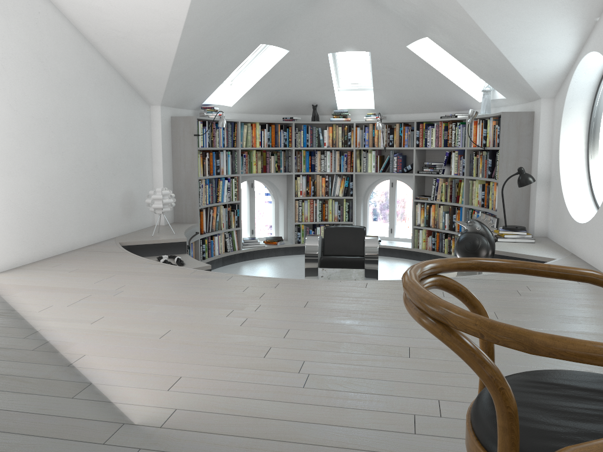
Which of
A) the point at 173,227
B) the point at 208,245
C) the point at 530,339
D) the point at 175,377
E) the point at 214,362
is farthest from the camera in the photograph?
the point at 208,245

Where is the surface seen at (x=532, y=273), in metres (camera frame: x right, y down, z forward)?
(0.51, 0.14, 1.14)

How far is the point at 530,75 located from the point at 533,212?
1526 mm

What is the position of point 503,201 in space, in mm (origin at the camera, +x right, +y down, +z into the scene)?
(2123, -92, 5477)

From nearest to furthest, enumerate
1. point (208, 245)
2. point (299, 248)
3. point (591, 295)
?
1. point (591, 295)
2. point (208, 245)
3. point (299, 248)

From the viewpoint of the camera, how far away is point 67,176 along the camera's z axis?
4.85 meters

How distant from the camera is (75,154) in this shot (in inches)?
195

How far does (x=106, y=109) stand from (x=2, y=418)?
4.13m

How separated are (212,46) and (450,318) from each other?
534cm

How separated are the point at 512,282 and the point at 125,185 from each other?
4.15 meters

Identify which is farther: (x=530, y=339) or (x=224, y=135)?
(x=224, y=135)

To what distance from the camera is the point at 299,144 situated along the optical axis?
26.2ft

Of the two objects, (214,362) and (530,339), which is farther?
(214,362)

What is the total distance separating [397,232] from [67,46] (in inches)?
1090

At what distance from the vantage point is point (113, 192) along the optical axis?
5.61 meters

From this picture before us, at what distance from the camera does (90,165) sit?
17.1 ft

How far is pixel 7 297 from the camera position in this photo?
3.38 meters

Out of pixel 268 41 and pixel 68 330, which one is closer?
pixel 68 330

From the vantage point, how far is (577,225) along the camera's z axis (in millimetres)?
4664

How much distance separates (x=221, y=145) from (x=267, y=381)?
5.35 metres

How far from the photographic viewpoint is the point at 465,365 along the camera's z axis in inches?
91.1

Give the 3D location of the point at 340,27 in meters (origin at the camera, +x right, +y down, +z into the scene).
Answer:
(0.50, -2.32, 6.61)

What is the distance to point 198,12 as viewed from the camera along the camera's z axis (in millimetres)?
4698
